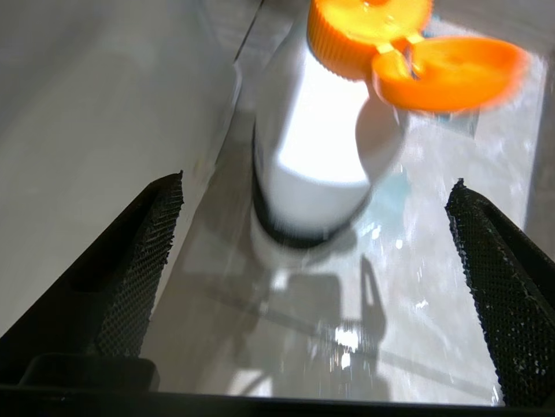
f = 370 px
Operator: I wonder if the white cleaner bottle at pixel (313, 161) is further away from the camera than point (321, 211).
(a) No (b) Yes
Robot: (a)
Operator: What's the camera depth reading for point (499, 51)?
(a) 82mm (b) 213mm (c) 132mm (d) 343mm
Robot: (a)
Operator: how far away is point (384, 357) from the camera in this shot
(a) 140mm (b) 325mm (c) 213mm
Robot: (b)
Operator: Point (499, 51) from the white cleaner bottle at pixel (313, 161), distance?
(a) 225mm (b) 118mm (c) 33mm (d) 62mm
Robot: (d)
